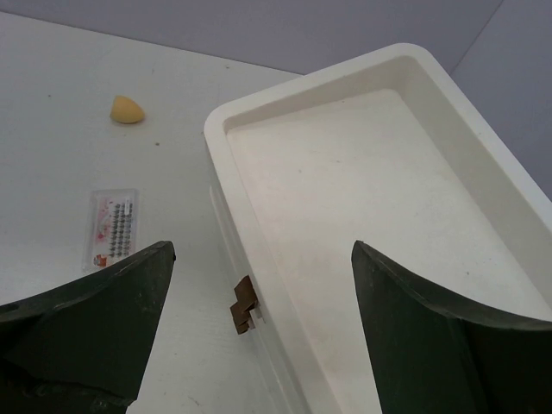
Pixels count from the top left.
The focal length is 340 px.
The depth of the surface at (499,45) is 18.3 in.
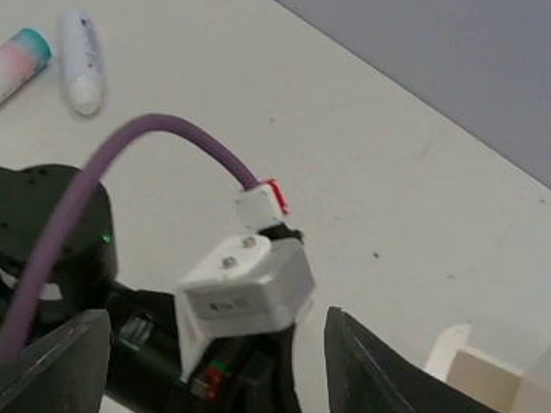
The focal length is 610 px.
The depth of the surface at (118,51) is 29.8 in.
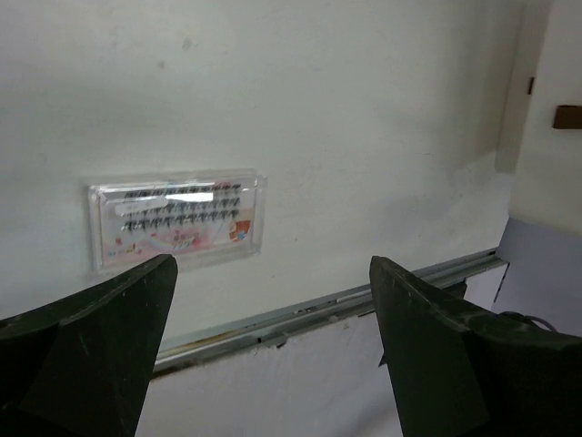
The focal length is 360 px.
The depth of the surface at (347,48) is 11.0 in.
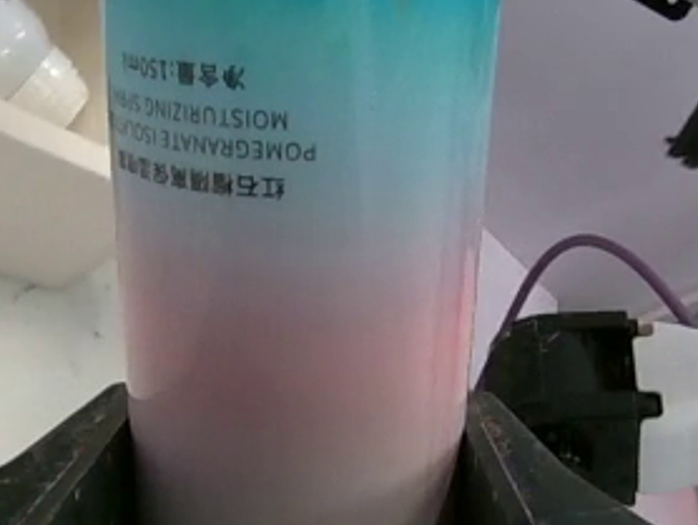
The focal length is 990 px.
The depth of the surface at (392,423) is 4.3 in.
